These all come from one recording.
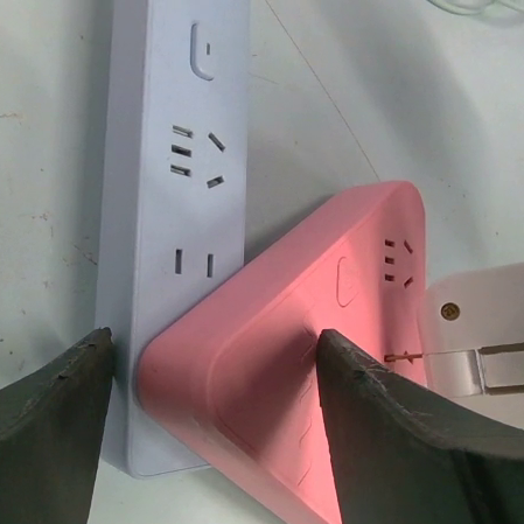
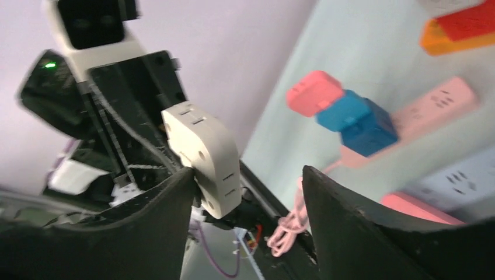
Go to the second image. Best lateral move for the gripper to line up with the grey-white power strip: right.
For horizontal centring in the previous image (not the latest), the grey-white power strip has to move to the right.
